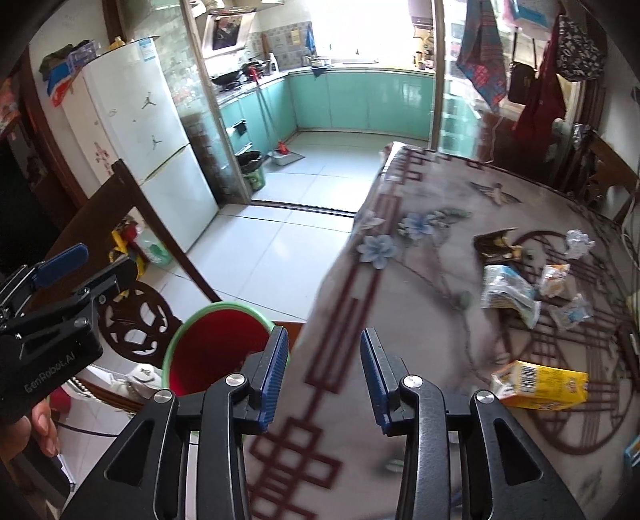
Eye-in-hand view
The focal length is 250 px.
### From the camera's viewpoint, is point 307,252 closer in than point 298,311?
No

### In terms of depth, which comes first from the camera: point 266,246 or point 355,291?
Point 355,291

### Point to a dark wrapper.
496,244

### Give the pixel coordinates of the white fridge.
140,148

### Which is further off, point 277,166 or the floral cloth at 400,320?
Point 277,166

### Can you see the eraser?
No

